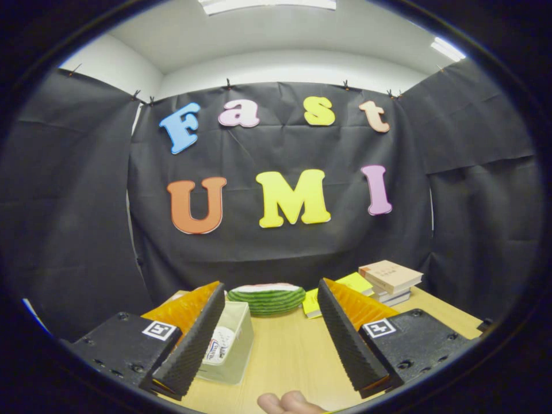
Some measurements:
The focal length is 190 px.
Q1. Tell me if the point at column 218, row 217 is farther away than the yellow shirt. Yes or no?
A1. No yellow shirt in view.

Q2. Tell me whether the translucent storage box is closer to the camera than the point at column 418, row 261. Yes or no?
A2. Yes.

